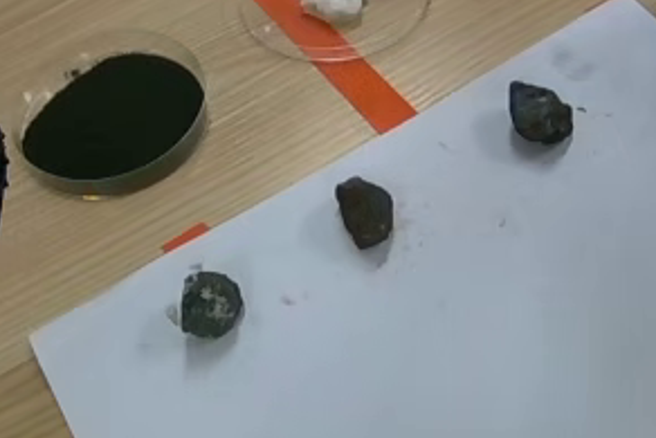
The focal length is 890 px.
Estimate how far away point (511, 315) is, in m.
0.314
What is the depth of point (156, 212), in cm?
36.3
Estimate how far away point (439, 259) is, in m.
0.332
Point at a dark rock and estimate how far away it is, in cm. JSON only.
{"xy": [367, 207], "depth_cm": 33.2}
